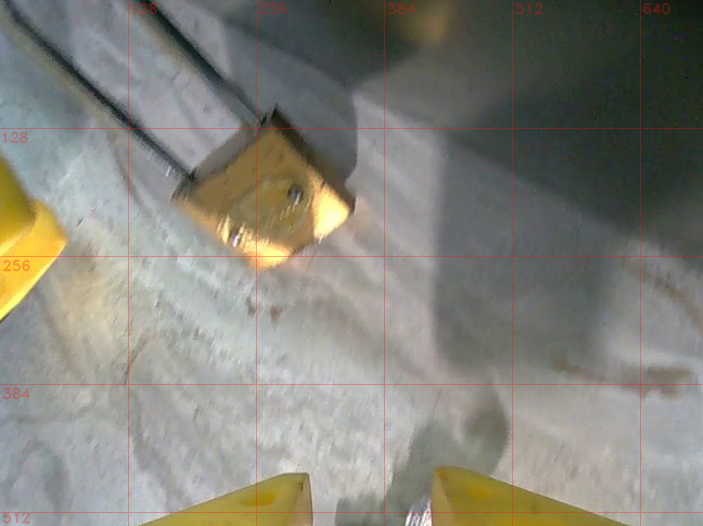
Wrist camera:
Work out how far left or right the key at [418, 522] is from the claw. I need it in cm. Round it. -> 1 centimeter right
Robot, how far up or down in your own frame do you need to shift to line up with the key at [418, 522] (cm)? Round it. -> 2 centimeters down
